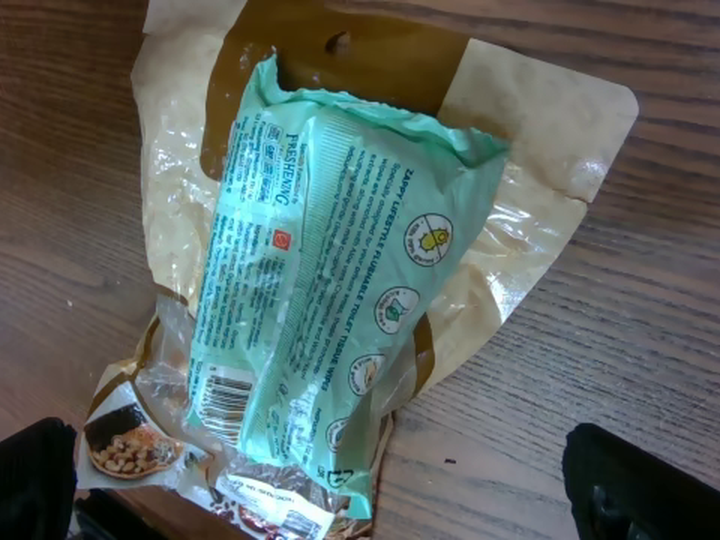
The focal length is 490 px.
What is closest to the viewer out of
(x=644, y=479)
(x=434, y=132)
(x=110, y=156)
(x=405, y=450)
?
(x=644, y=479)

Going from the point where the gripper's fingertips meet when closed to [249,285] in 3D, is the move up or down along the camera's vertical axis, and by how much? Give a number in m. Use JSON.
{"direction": "up", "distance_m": 0.030}

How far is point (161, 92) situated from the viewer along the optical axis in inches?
6.12

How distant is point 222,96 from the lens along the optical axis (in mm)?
146

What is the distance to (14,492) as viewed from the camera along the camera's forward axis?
0.07m

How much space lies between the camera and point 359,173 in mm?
119

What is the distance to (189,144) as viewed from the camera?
157 millimetres

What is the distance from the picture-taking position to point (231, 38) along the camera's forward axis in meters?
0.14

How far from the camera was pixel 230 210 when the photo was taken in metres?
0.14

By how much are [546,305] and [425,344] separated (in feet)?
0.12

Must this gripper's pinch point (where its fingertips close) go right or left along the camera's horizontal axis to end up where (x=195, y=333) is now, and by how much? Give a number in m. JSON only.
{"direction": "left", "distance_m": 0.044}

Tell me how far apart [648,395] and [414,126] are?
0.10 meters

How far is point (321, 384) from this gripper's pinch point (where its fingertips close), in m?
0.04

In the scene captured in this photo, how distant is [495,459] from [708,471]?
0.06m

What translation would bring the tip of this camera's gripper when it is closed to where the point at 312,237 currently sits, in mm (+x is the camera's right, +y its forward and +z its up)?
(-7, 34, 43)

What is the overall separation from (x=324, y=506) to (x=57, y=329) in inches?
8.86

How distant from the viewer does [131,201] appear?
219mm

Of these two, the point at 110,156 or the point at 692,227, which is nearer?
the point at 692,227

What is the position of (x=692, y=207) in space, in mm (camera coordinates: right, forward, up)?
(79, 119, 15)

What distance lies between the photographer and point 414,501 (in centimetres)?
20.1

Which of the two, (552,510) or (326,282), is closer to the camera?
(326,282)

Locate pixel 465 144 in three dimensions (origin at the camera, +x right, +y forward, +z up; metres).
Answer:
(0.025, 0.118, 0.030)

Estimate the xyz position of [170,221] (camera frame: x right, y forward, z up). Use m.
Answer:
(-0.066, 0.166, 0.017)

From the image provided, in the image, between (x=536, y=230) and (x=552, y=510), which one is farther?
(x=552, y=510)

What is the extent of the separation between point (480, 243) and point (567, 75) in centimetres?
4.7

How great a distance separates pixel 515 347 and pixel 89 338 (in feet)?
0.82

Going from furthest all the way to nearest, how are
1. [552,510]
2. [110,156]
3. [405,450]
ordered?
[110,156] → [405,450] → [552,510]
